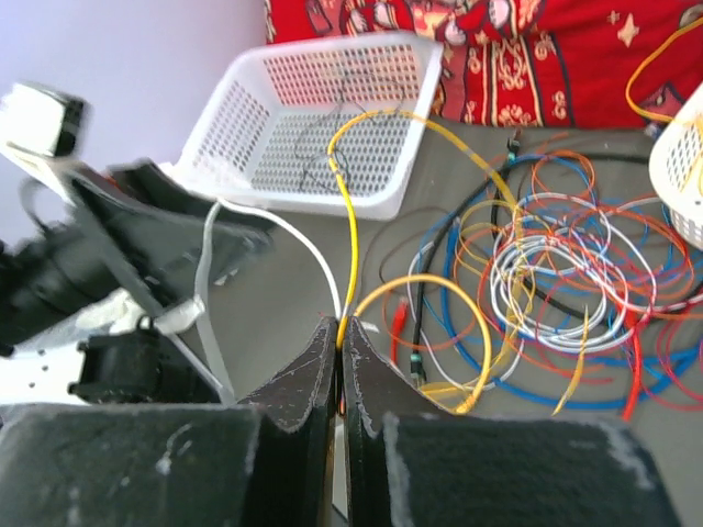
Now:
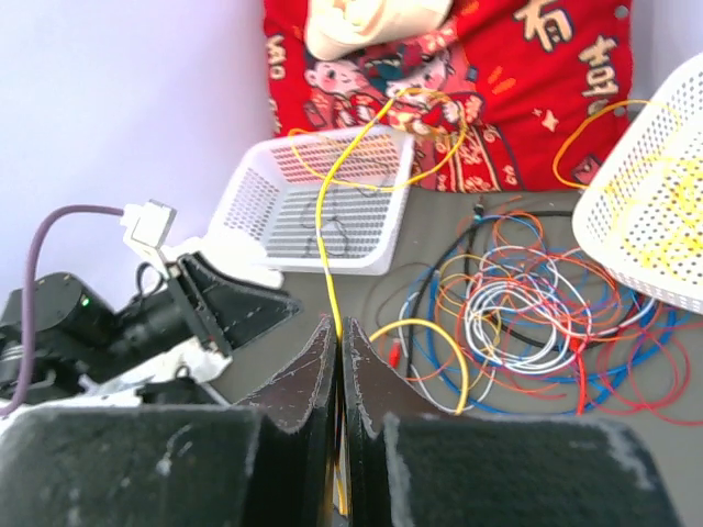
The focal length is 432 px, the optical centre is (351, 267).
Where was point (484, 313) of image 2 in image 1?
[515, 273]
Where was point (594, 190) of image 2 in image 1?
[679, 124]
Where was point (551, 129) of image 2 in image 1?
[627, 42]
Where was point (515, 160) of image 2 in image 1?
[569, 86]
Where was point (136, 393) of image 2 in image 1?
[78, 348]
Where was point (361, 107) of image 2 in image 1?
[380, 4]
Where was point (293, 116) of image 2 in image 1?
[291, 19]
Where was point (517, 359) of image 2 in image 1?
[553, 332]
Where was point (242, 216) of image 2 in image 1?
[223, 140]
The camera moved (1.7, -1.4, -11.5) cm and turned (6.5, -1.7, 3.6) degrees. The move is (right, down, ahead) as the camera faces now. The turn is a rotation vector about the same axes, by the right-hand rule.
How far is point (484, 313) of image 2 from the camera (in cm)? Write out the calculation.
Same point in image 1: (515, 273)
Lens distortion: small
With the camera's turn undone = (515, 273) rotated by (-6.5, 1.7, -3.6) degrees = (533, 312)
Parallax in x = 533 − 484 = 49 px
Pixels from centre = 533 − 351 = 182 px
Depth = (focal length × move right − pixels from centre × move ahead) ÷ parallax = (432 × 1.7 − 182 × (-11.5)) ÷ 49 = (734.4 − (-2093)) ÷ 49 = 2827.4 ÷ 49 = 57.7 cm
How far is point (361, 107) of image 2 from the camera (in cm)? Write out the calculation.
Same point in image 1: (380, 4)
Lens distortion: small
With the camera's turn undone = (380, 4) rotated by (-6.5, 1.7, -3.6) degrees = (377, 65)
Parallax in y = 65 − 107 = -42 px
Pixels from centre = 65 − 267 = -202 px
Depth = (focal length × move down − pixels from centre × move ahead) ÷ parallax = (432 × (-1.4) − (-202) × (-11.5)) ÷ (-42) = (-604.8 − 2323) ÷ (-42) = -2927.8 ÷ (-42) = 69.7 cm
